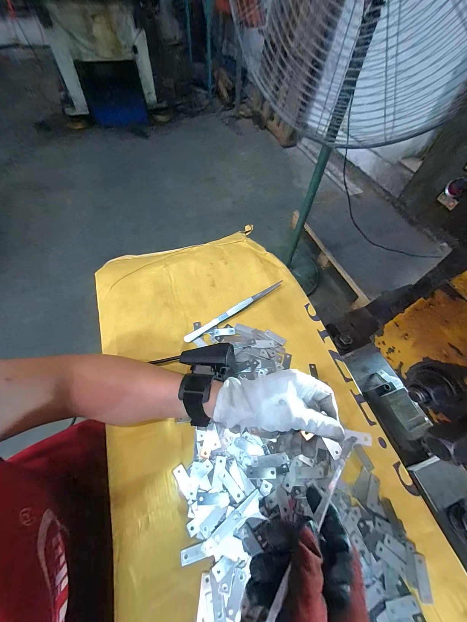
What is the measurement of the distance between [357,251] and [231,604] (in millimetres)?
1334

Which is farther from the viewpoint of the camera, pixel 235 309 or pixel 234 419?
pixel 235 309

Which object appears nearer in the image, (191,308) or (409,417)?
(409,417)

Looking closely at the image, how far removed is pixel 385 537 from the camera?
25.1cm

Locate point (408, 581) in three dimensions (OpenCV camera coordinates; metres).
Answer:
(0.180, 0.279, 0.237)

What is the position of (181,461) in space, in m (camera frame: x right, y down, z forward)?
(-0.063, 0.182, 0.277)

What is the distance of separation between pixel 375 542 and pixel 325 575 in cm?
11.0

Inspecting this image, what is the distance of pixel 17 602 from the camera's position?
0.160m

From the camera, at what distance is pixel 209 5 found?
1.395 metres

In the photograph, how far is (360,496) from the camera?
0.272 metres

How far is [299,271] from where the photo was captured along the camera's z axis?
1309 mm

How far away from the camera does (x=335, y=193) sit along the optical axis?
1641 mm

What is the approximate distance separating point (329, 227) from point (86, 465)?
1.398 m

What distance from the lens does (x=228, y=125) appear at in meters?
1.876

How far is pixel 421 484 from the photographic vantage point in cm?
27.1

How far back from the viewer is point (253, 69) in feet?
5.771

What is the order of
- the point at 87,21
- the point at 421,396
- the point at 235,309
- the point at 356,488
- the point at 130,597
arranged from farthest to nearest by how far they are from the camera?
the point at 87,21
the point at 235,309
the point at 356,488
the point at 130,597
the point at 421,396

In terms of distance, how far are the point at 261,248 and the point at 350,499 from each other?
1.296ft

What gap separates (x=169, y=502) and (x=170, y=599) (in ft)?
0.245

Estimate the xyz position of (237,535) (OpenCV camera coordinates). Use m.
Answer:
(0.004, 0.242, 0.248)

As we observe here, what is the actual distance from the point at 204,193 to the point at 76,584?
5.872 ft

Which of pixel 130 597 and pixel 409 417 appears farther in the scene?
pixel 409 417

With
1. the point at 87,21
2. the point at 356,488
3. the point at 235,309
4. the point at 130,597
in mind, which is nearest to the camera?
the point at 130,597
